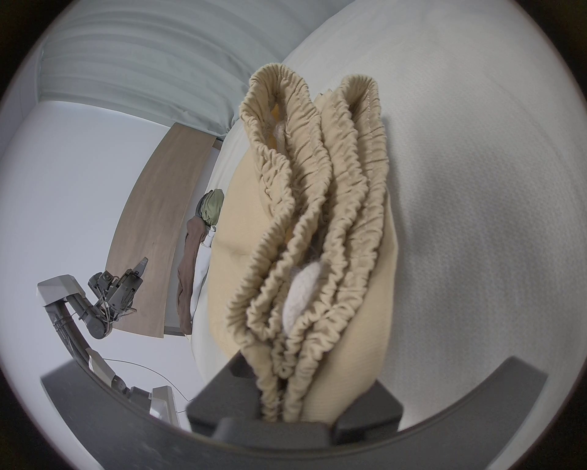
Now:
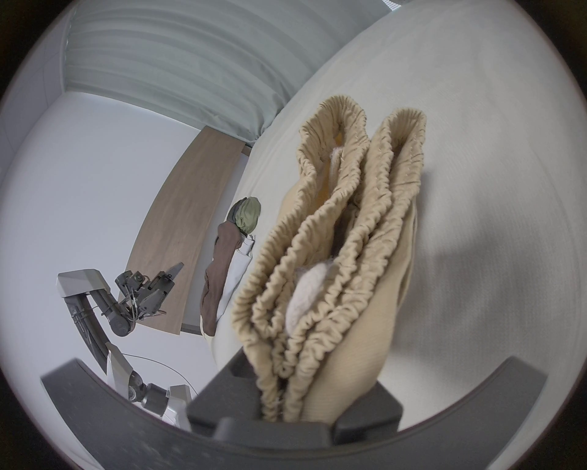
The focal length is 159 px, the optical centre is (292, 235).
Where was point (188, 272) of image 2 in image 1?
[165, 273]
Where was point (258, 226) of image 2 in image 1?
[221, 218]
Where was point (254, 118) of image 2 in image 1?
[223, 111]
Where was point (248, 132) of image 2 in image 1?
[218, 126]
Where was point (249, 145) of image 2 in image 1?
[220, 139]
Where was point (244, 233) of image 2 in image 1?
[209, 225]
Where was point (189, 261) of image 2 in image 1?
[165, 261]
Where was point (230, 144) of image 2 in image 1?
[201, 139]
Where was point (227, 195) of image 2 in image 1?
[198, 191]
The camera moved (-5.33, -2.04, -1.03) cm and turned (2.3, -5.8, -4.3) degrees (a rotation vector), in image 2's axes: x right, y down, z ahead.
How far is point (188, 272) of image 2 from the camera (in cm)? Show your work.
Same point in image 1: (165, 273)
Lens distortion: too large to triangulate
Depth by eye ≈ 79.7 cm
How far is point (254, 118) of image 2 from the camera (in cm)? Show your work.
Same point in image 1: (223, 111)
Lens distortion: too large to triangulate
Depth by eye ≈ 104.5 cm
